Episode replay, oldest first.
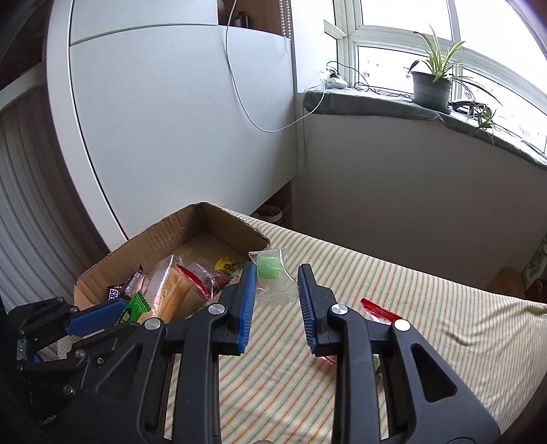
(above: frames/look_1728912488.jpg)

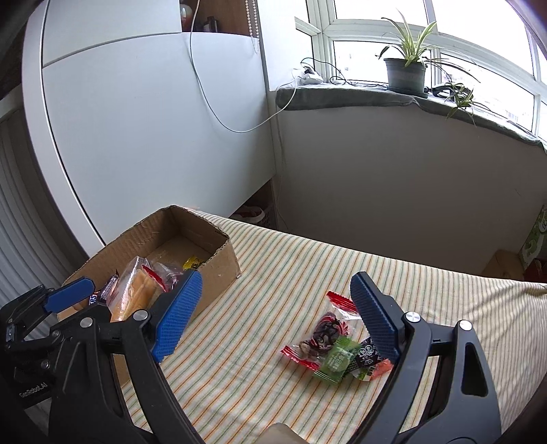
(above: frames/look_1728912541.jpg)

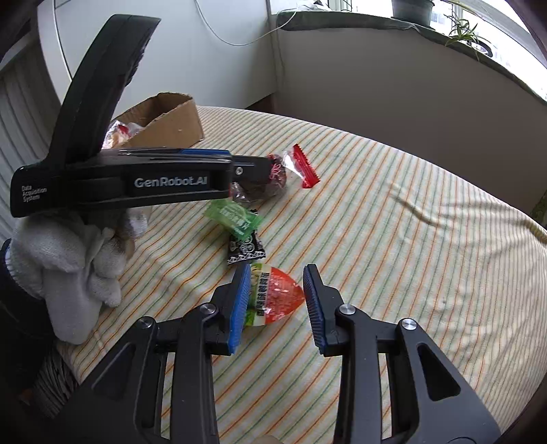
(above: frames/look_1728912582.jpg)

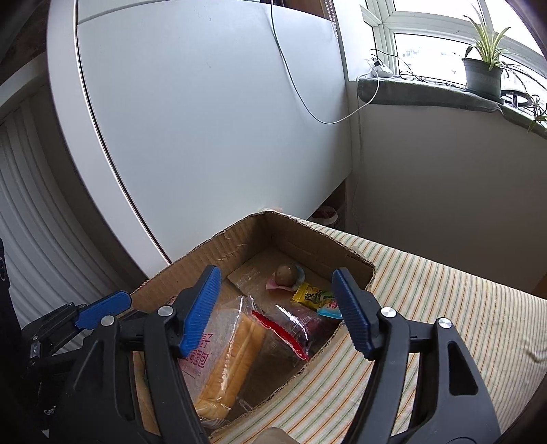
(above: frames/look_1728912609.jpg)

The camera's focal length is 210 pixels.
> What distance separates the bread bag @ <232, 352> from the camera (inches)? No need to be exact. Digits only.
5
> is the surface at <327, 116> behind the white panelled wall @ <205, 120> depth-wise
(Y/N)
Y
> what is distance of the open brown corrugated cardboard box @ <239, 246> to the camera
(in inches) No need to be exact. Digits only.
11
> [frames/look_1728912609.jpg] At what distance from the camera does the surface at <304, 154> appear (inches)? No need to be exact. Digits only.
18
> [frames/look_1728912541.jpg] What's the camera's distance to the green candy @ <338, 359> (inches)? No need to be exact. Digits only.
6
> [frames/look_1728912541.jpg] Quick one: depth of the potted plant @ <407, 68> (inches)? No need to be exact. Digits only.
16
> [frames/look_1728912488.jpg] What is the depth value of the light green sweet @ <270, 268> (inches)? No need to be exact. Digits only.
5
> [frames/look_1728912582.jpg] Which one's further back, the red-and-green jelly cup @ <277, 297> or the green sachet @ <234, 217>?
green sachet
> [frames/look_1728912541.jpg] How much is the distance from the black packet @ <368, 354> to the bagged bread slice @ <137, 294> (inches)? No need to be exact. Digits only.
10
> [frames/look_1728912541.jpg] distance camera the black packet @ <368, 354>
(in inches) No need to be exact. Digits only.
6
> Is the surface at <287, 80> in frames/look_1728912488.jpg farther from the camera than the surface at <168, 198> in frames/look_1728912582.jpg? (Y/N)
Y
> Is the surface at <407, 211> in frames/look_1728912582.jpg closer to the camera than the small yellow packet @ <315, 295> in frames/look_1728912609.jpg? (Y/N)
Y
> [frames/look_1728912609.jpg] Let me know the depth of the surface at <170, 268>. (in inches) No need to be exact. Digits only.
8
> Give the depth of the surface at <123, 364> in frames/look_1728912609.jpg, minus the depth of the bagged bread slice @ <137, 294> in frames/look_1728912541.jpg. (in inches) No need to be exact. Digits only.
-6
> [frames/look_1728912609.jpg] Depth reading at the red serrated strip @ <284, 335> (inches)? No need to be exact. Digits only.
5
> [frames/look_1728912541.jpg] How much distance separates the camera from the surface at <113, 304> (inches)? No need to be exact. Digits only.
6
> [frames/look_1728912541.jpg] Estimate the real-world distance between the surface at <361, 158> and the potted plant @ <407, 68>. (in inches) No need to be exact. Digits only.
13
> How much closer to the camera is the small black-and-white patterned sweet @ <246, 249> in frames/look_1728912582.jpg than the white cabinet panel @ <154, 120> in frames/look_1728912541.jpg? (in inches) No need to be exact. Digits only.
7
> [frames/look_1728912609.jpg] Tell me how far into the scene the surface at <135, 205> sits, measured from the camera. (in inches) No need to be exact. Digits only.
9
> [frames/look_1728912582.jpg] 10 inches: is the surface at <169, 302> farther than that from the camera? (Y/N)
N
